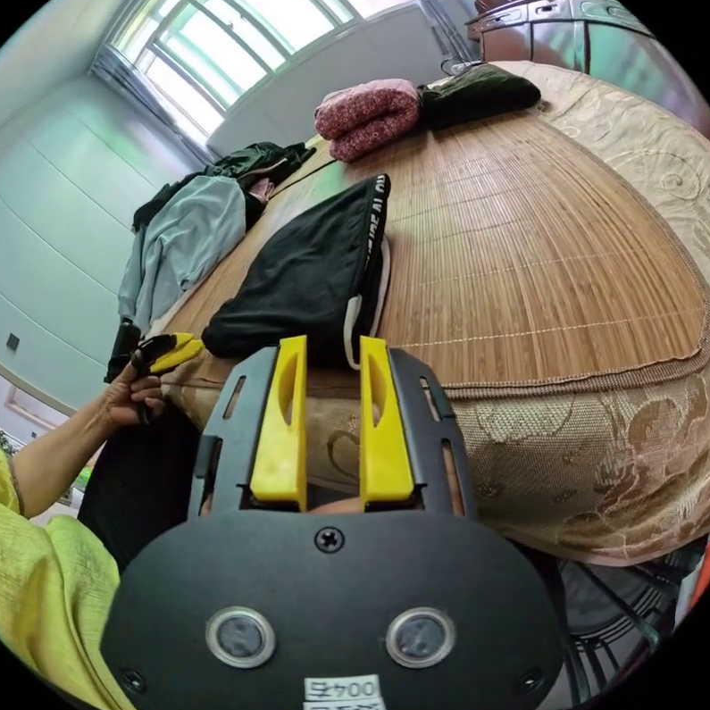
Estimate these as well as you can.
What's the length of the vector from the surface at (159, 235) to the surface at (216, 153)? Use millimeters.
Answer: Approximately 2189 mm.
What's the length of the vector from the surface at (534, 231) to the surface at (420, 400)? Use millimeters.
Answer: Approximately 236 mm.
What's the length of the vector from the surface at (145, 460) to the surface at (208, 472)? Use millimeters.
Answer: Approximately 414 mm.
Is the camera more than 140 mm away from the surface at (420, 400)? Answer yes or no.
Answer: No.
For the surface at (145, 460) and the surface at (534, 231), which is farther from the camera?
Answer: The surface at (145, 460).
How far back from the surface at (350, 268) is the surface at (216, 153) along the optical axis? Use millimeters.
Answer: Approximately 1624 mm.
How far is the surface at (159, 235) from where the picture was taken? Use millimeters.
Answer: Approximately 695 mm.
Work out how far the surface at (208, 472) is from the camera's viewpoint. Use millimeters.
Answer: Approximately 61 mm.
